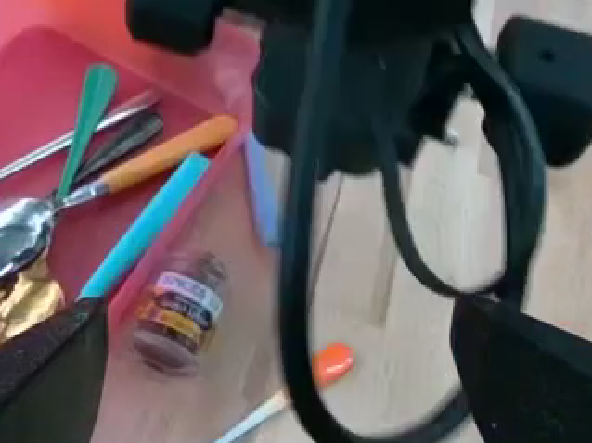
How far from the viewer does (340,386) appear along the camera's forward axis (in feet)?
1.061

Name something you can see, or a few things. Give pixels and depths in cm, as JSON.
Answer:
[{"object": "small jar", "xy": [180, 306], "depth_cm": 27.7}]

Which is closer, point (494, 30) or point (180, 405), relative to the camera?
point (180, 405)

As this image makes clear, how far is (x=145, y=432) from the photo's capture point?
0.930ft

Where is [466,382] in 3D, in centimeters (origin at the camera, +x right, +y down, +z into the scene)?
(2.8, 2.7, 10.4)

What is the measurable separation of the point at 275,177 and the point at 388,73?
20.9cm

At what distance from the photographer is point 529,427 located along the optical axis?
88 millimetres

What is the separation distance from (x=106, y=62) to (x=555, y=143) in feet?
0.917

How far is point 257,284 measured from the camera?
1.111 ft

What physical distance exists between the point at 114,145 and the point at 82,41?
87 millimetres

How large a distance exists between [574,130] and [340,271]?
0.534 ft

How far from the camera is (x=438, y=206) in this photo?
15.81 inches

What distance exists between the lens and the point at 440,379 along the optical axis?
0.342 metres

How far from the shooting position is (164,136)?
370mm

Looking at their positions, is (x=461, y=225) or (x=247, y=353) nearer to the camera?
(x=247, y=353)

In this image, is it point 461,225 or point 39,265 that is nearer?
point 39,265

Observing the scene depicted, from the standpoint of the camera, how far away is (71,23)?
37.8 cm

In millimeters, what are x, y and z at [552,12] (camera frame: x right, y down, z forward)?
(219, -182, 543)
